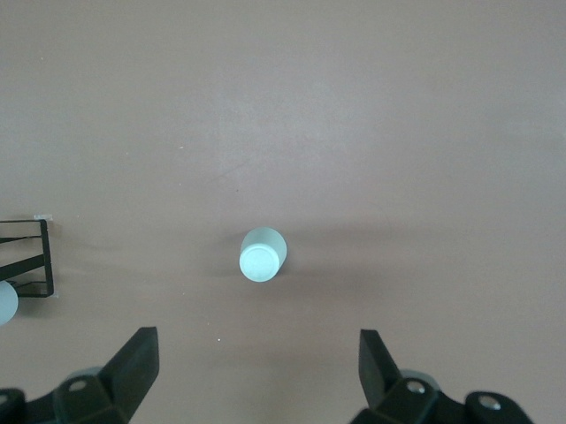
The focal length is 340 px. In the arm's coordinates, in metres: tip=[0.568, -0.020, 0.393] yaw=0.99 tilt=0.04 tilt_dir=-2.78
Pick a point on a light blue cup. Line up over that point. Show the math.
Light blue cup: pixel (263, 246)
Going straight down, the gripper lands at: (284, 227)
Error right in the image ≈ -0.025 m
Error up in the image ≈ -0.015 m
Image right, in the arm's axes = (cos(yaw), sin(yaw)) = (cos(0.99), sin(0.99)) = (0.549, 0.836)
Image up, in the arm's axes = (-sin(yaw), cos(yaw)) = (-0.836, 0.549)
Move = error right × image right + error up × image up = -0.025 × (0.549, 0.836) + (-0.015) × (-0.836, 0.549) = (-0.001, -0.029) m
Target = tip + move = (0.568, -0.020) + (-0.001, -0.029) = (0.567, -0.049) m
Distance to move = √((-0.001)² + (-0.029)²) = 0.029 m
Lined up before the move (within 0.02 m)? 0.029 ≥ 0.02, so no
